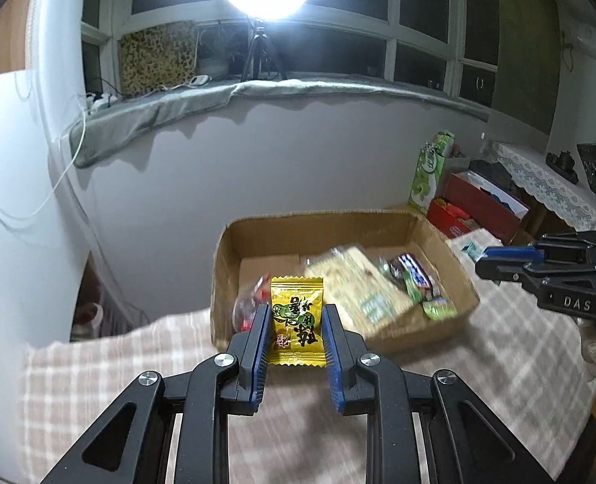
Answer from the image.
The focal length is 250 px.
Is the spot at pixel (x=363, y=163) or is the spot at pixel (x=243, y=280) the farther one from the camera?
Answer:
the spot at pixel (x=363, y=163)
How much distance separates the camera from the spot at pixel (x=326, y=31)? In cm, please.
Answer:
104.5 cm
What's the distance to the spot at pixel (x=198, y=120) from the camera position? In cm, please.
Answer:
49.1 cm
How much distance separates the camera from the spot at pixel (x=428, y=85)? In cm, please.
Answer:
148.9 cm
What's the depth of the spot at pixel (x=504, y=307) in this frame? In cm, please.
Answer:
26.4 cm
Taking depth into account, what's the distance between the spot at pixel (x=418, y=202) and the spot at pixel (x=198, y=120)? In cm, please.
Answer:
80.6 cm
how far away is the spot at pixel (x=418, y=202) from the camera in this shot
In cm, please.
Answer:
89.4 cm
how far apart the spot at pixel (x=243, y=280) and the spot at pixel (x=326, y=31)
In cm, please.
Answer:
144.5 cm
